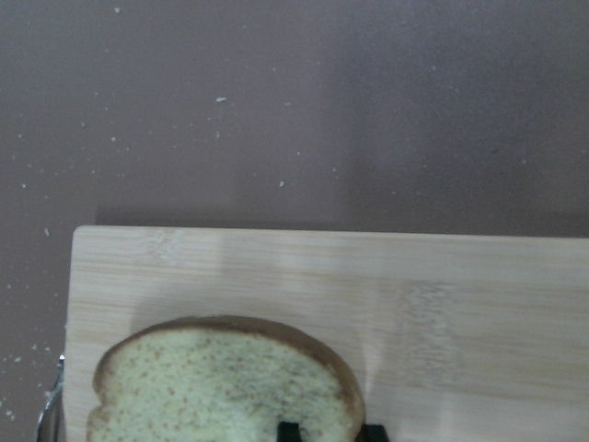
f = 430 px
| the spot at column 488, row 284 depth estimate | 0.150 m |
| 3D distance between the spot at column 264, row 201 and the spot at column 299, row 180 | 0.018 m |
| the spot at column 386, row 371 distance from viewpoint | 0.157 m |
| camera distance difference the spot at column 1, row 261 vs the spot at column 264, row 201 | 0.041 m |
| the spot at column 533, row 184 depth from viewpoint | 0.161 m |
